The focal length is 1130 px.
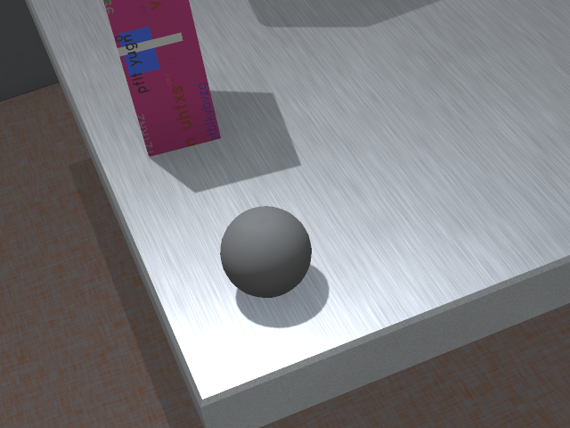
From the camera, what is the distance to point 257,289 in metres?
0.481

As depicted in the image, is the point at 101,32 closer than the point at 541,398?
Yes

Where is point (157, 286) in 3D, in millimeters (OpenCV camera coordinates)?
(-58, 33, 516)

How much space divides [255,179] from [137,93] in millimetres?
73

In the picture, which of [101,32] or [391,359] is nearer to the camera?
[391,359]

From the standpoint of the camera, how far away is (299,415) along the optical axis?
1.506 metres

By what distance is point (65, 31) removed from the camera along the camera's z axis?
0.698 metres

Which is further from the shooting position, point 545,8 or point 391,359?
point 545,8

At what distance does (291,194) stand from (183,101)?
0.076 m

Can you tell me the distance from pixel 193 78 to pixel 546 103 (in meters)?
0.179

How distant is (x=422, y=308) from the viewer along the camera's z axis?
482mm

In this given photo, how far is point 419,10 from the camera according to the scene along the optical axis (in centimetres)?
65.7

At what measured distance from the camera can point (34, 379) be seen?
162.5 centimetres

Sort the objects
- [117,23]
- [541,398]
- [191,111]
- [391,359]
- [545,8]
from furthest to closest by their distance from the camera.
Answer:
[541,398] > [545,8] > [191,111] > [117,23] > [391,359]

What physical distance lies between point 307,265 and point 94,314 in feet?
4.137

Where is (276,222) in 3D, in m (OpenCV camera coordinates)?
(-0.004, 0.004, 0.479)

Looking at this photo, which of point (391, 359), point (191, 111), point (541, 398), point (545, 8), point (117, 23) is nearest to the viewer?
point (391, 359)

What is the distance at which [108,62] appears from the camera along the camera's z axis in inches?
26.15

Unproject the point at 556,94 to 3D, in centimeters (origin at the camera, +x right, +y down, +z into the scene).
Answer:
(13.9, -6.1, 57.9)

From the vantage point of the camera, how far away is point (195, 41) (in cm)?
55.2

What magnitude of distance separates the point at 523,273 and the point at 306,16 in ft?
0.811

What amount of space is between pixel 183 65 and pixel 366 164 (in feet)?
0.336

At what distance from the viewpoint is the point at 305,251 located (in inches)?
19.01
